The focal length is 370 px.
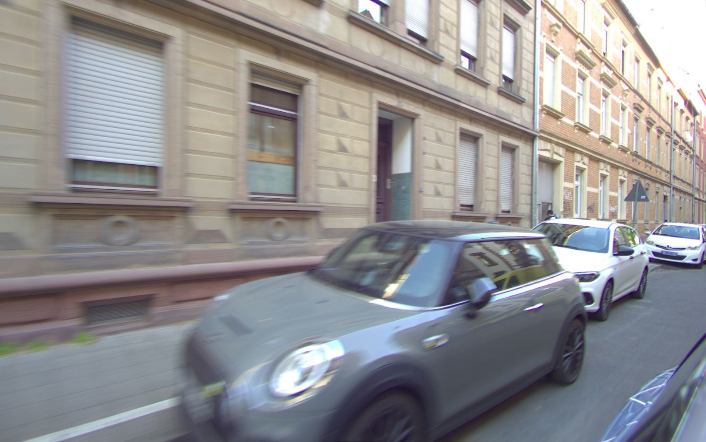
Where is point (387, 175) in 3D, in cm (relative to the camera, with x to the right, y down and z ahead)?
(91, -93, 859)

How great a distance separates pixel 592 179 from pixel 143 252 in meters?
16.8

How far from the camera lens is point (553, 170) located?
538 inches

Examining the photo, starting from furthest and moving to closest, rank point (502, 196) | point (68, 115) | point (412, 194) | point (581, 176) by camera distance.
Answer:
1. point (581, 176)
2. point (502, 196)
3. point (412, 194)
4. point (68, 115)

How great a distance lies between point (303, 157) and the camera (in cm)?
613

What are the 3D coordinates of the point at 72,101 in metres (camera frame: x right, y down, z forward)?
(-3.16, -1.27, 4.19)

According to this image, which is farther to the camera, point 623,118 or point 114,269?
point 623,118

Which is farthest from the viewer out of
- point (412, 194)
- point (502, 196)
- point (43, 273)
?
point (502, 196)

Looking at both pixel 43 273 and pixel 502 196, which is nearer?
pixel 43 273

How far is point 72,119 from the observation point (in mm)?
4177

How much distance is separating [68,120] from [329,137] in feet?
11.9

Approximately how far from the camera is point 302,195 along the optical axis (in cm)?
613

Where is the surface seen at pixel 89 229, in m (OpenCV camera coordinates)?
(-2.94, 0.13, 4.15)

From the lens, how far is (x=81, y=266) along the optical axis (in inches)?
159

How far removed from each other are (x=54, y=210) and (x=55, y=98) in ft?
3.79

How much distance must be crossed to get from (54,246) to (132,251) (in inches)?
28.9

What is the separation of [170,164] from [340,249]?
279 cm

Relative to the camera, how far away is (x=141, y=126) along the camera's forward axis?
4614 mm

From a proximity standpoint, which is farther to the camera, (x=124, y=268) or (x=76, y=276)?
(x=124, y=268)

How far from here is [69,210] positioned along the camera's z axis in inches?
157

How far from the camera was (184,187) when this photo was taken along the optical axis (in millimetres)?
4779

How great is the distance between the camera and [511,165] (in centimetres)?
1103

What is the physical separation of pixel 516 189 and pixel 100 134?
10505 millimetres
